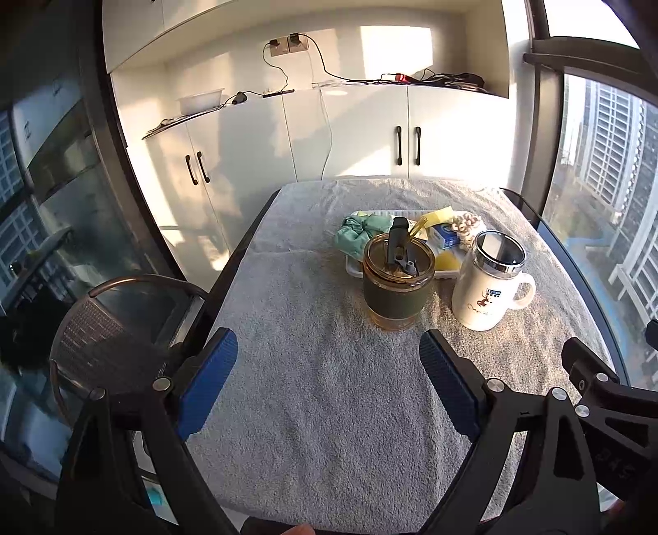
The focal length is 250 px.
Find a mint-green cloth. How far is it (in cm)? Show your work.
Pixel: (357, 229)
Endpoints: (342, 252), (375, 214)
Size in the image = sqrt((375 - 342)**2 + (252 - 214)**2) = 50 px
Real size ~ 8.2 cm
Distance from the camera = focal length * real size / size in the image = 250 * 8.2 / 50 = 41.0 cm
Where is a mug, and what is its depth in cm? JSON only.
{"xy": [490, 279], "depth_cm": 25.9}
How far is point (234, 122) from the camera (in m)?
0.723
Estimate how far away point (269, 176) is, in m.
0.852
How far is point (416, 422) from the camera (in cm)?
23.5
